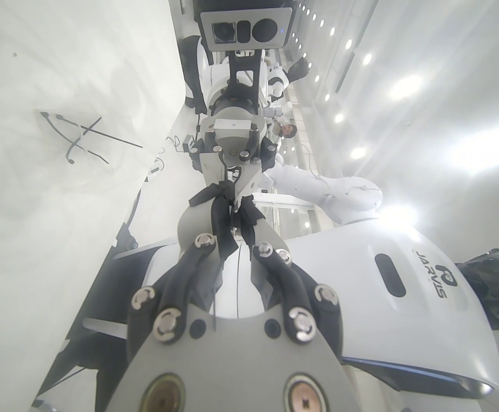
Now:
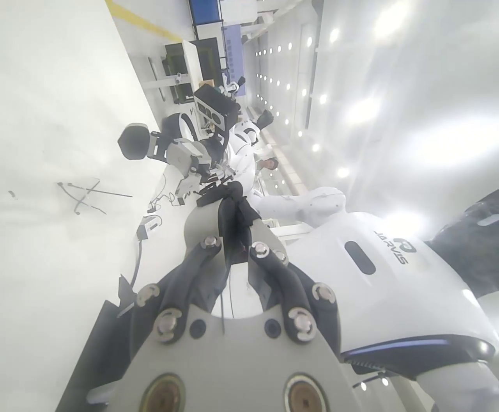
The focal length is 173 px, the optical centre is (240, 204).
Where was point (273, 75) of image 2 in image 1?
[319, 11]
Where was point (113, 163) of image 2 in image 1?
[119, 95]
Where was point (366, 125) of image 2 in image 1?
[404, 105]
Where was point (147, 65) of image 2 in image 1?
out of view
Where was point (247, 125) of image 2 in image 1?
[276, 73]
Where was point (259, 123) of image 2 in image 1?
[290, 73]
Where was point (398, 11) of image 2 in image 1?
out of view
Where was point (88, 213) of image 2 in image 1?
[86, 163]
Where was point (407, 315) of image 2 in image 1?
[426, 348]
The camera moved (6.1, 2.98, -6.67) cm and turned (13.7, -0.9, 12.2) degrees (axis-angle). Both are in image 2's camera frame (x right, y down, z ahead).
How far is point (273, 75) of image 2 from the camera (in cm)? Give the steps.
In image 1: (319, 11)
Lens distortion: small
Corrected for the turn = (319, 11) rotated by (-13.7, 0.9, -12.2) degrees = (276, 75)
Disparity in x = 276 - 273 = 3 px, too small to triangulate
Depth by eye ~ 587.0 cm
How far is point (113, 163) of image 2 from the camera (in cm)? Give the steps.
In image 1: (119, 95)
Lens distortion: small
Corrected for the turn = (119, 95) rotated by (-13.7, 0.9, -12.2) degrees = (120, 170)
Disparity in x = 120 - 113 = 7 px, too small to triangulate
Depth by eye ~ 39.3 cm
